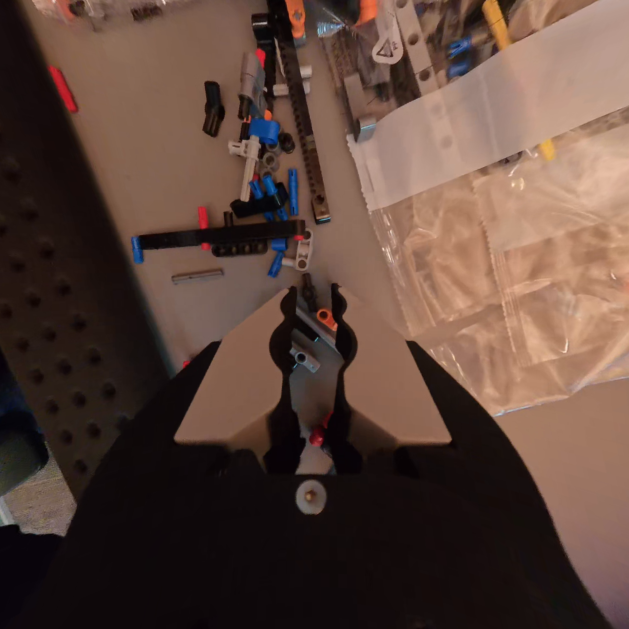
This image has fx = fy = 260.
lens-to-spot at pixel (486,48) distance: 4.6 in
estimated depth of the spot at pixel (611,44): 4.1 in
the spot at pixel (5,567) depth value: 8.5 in
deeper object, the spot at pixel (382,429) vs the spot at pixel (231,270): The spot at pixel (231,270)
